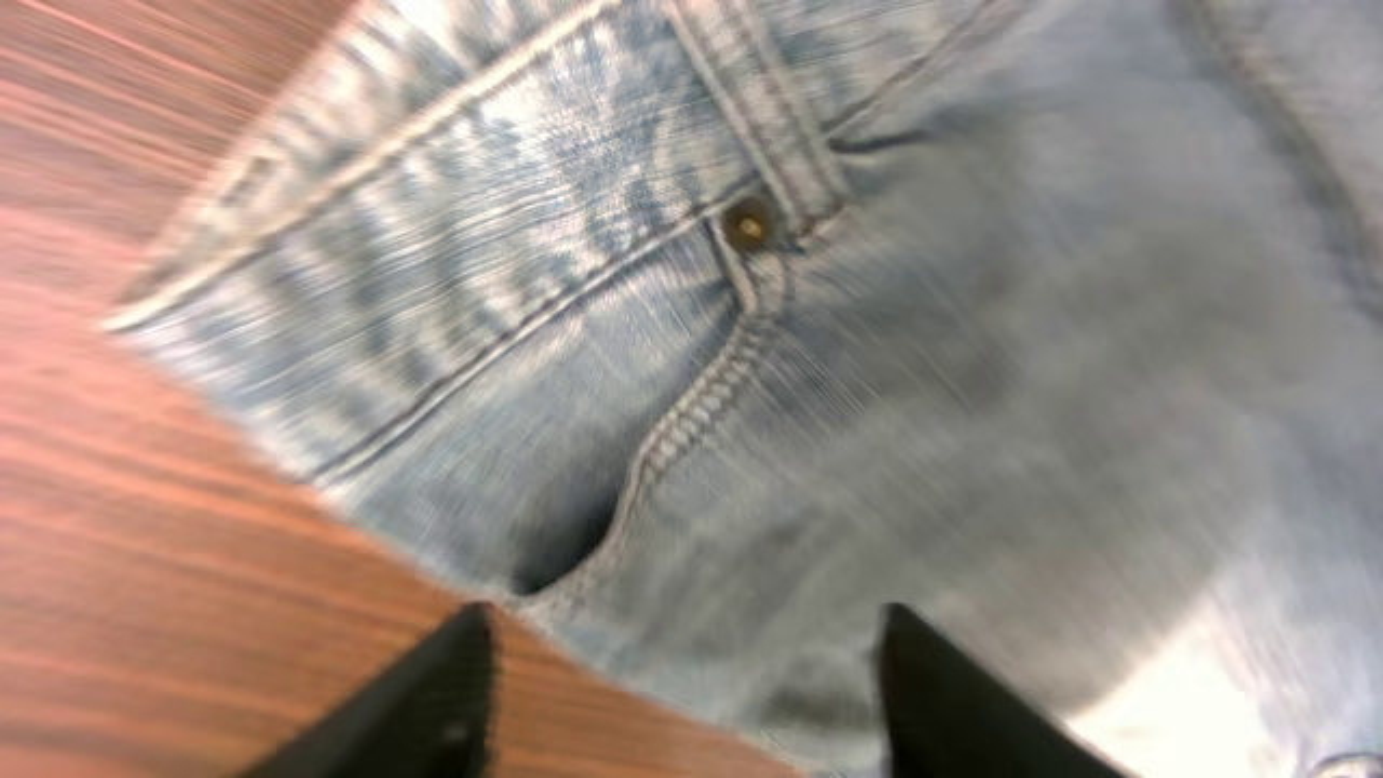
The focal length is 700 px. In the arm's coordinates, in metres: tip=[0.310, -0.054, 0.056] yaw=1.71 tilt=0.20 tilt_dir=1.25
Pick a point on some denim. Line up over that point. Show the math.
Denim: at (997, 409)
Going straight down, the gripper lands at: (634, 393)
Offset right in the image ≈ 0.086 m
Offset up in the image ≈ -0.011 m
Image right, in the arm's axes = (cos(yaw), sin(yaw)) = (cos(1.71), sin(1.71)) = (-0.139, 0.990)
Image up, in the arm's axes = (-sin(yaw), cos(yaw)) = (-0.990, -0.139)
Move = offset right · image right + offset up · image up = 0.086 · (-0.139, 0.990) + (-0.011) · (-0.990, -0.139) = (-0.001, 0.087) m
New position = tip + move = (0.310, -0.054) + (-0.001, 0.087) = (0.309, 0.033) m
Distance to move = √((-0.001)² + 0.087²) = 0.087 m
Already lined up (within 0.02 m)? 0.087 ≥ 0.02, so no
